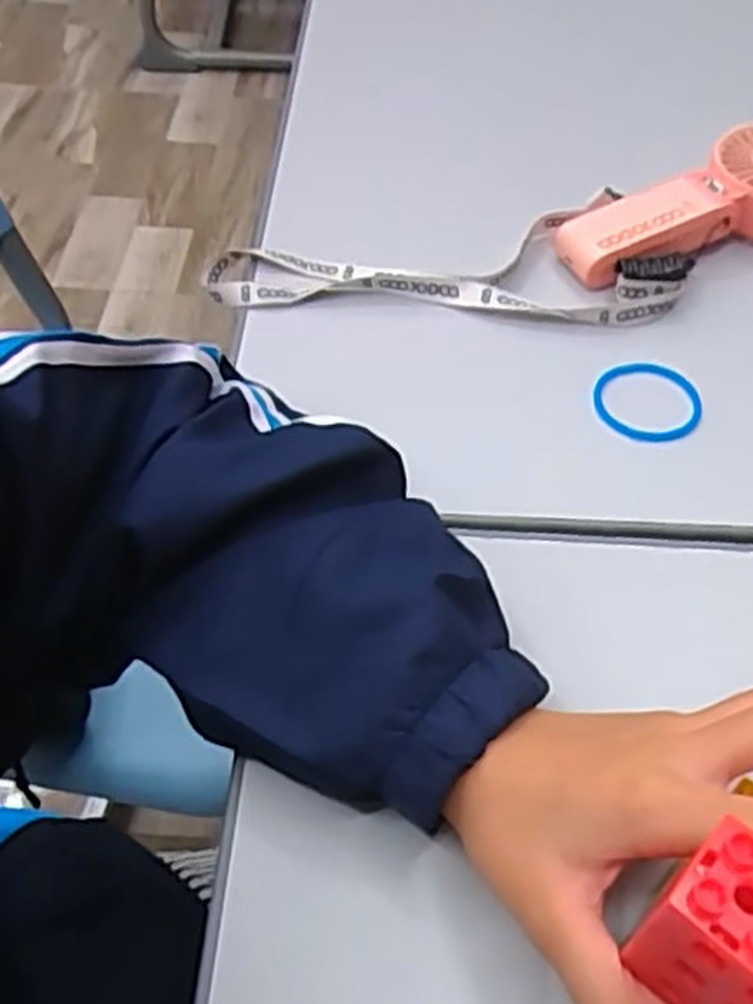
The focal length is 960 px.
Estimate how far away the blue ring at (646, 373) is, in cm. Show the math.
Endpoints: (591, 402), (702, 402)
Physical span ≈ 5.9 cm
Apparent span = 702 - 591 = 111 px
Distance from the camera = focal length × physical span / apparent span = 960 × 5.9 / 111 = 51.0 cm
